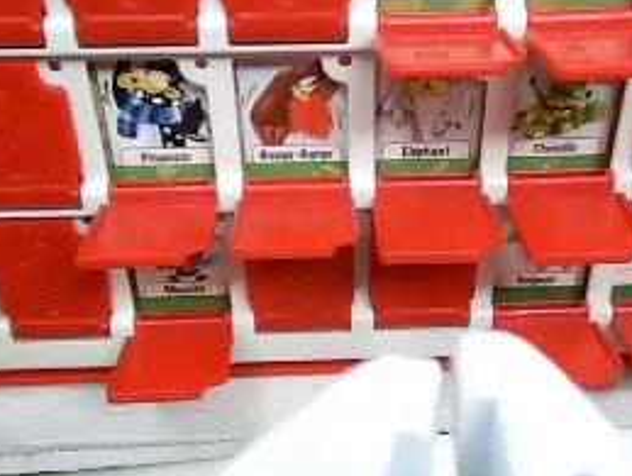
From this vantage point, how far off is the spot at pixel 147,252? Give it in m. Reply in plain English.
Measured from the camera, the spot at pixel 147,252 is 0.177 metres away.
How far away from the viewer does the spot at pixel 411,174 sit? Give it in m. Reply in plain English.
Looking through the camera, the spot at pixel 411,174 is about 0.208 metres away.
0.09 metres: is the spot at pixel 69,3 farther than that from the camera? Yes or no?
yes
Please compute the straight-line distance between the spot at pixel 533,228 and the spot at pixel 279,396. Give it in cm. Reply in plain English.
The direct distance between the spot at pixel 533,228 and the spot at pixel 279,396 works out to 9.1 centimetres.
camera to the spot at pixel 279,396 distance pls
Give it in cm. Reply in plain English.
The spot at pixel 279,396 lies at roughly 23.7 centimetres from the camera.
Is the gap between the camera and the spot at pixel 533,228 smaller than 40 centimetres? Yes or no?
yes
